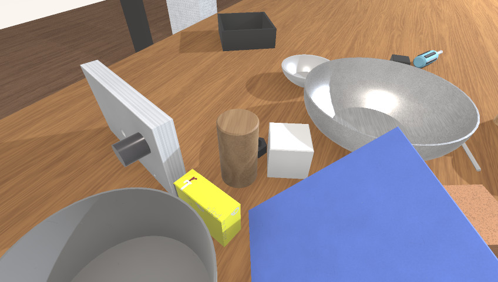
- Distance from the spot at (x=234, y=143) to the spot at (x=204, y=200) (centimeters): 6
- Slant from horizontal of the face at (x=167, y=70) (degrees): 0
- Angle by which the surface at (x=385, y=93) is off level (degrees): 39
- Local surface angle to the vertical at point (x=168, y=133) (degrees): 0
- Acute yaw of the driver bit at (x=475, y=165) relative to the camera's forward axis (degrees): 12
